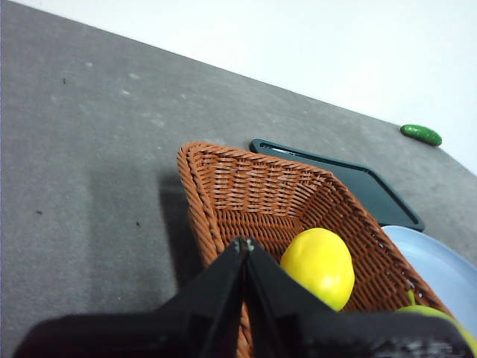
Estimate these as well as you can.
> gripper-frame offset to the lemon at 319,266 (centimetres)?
5.3 right; 7.0 down; 8.7 forward
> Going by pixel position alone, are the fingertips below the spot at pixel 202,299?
No.
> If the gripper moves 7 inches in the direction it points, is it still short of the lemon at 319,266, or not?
No.
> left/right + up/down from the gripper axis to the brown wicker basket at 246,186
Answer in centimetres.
0.2 right; 5.7 down
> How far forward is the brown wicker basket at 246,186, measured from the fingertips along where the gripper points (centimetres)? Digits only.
20.8
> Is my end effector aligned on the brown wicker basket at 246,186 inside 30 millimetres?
No.
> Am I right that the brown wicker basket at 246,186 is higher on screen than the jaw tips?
Yes.
